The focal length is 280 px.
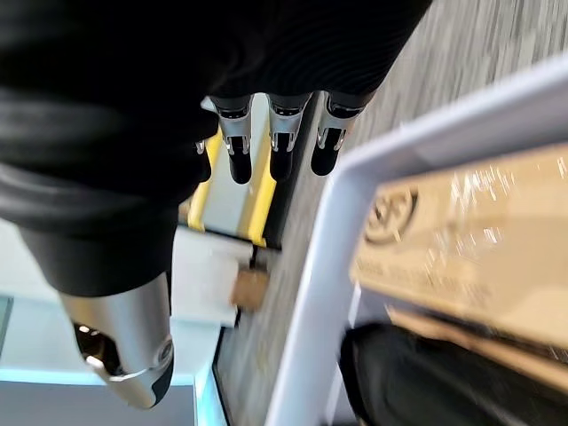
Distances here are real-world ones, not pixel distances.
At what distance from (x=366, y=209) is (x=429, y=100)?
629 millimetres

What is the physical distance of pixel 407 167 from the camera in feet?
1.138

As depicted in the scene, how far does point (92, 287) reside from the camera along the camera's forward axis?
57 mm

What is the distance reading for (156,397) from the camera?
8.6 centimetres

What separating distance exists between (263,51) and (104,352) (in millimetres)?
81

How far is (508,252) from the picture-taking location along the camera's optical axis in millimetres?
226

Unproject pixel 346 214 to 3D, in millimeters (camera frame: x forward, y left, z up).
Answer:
(413, -112, 19)

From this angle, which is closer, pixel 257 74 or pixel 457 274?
pixel 257 74

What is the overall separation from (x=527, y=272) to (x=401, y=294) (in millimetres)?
120

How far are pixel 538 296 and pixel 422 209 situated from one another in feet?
0.463

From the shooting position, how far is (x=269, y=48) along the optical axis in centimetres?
6.7

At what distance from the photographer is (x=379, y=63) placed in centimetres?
8.1

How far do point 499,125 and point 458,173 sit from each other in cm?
5.6

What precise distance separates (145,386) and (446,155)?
0.340 metres

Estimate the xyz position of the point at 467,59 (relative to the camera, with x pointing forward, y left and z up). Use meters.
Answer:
(0.745, -0.525, 0.448)

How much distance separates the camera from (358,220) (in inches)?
16.17

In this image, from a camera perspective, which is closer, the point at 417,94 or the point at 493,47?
the point at 493,47

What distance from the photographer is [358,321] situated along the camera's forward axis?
41.1 cm

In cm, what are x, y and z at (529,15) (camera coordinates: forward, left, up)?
(61.3, -58.5, 48.0)

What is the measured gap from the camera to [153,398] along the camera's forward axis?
8.5cm

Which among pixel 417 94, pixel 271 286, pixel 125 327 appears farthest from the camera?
pixel 271 286

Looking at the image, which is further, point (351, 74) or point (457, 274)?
point (457, 274)

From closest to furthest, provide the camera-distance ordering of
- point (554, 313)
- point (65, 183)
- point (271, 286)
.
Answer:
point (65, 183), point (554, 313), point (271, 286)
